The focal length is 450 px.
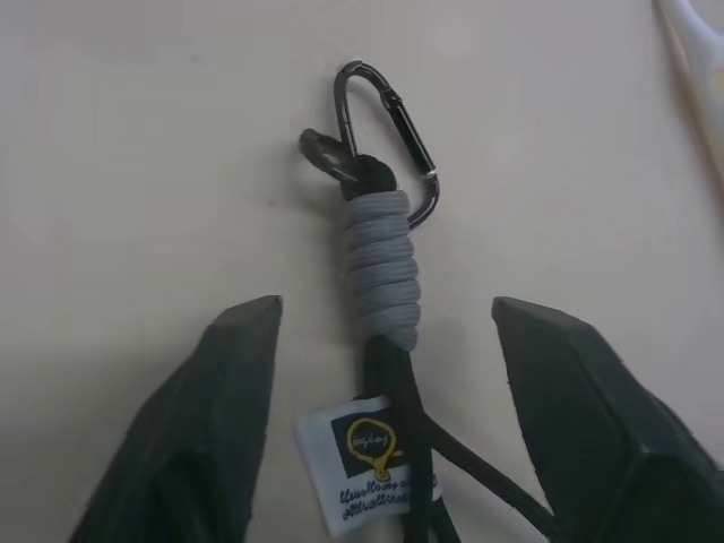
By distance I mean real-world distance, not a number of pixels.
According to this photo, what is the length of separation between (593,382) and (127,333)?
9.5 cm

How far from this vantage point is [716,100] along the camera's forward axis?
161mm

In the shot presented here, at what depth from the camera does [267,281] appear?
0.111 metres

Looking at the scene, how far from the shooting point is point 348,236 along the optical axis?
111mm

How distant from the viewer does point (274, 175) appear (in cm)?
11.7

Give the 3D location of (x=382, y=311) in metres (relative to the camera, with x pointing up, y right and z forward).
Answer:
(-0.009, 0.005, 0.108)

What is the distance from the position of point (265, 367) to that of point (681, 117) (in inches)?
6.84

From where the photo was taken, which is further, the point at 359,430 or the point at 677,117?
the point at 677,117

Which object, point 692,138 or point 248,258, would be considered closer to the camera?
point 248,258

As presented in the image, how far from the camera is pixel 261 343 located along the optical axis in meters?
0.086

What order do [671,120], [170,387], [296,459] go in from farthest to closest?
[671,120]
[296,459]
[170,387]

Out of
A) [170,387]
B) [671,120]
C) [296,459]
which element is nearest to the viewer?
[170,387]

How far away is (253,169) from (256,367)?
0.186 ft

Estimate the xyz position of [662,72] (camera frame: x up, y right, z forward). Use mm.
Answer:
(75, 111, 163)

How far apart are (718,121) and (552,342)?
146 mm

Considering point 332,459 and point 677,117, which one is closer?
point 332,459

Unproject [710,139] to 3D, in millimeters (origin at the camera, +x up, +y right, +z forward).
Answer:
(50, 130, 163)

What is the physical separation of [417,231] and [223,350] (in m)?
0.066

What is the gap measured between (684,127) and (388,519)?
0.556 feet

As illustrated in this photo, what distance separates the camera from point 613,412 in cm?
6.2

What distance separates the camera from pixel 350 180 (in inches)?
4.40

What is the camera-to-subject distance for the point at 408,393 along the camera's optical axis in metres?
0.108

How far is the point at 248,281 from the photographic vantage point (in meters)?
0.110
